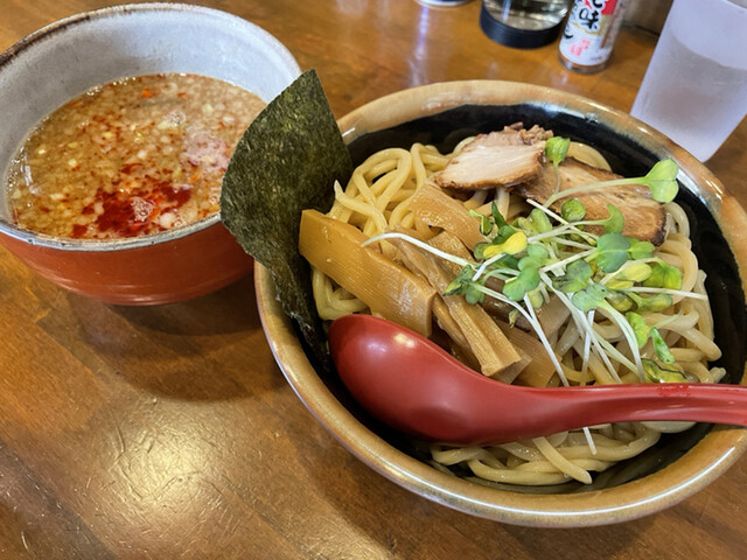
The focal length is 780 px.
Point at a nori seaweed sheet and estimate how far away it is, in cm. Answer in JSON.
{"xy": [284, 190], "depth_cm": 29.3}
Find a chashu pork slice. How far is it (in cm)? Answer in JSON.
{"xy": [598, 200], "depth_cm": 29.5}
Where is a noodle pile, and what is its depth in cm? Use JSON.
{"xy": [558, 450], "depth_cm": 26.6}
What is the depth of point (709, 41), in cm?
35.2
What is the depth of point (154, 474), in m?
0.283
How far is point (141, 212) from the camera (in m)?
0.303
